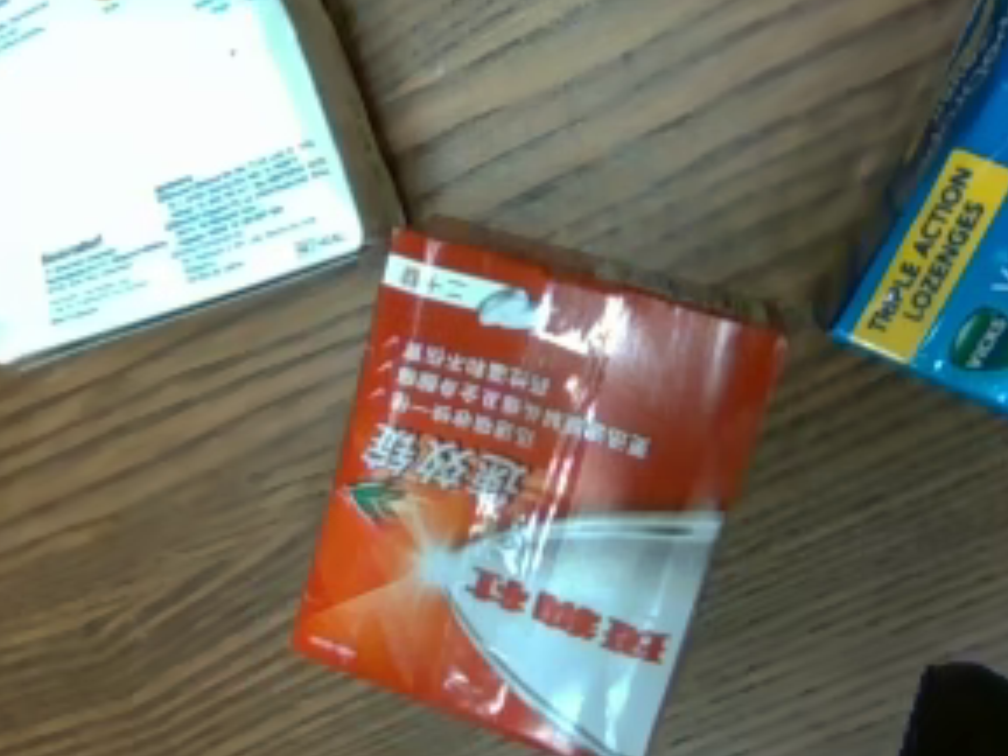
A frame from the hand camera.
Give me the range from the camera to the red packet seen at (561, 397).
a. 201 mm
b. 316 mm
a.
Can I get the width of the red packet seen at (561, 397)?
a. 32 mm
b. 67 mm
b.
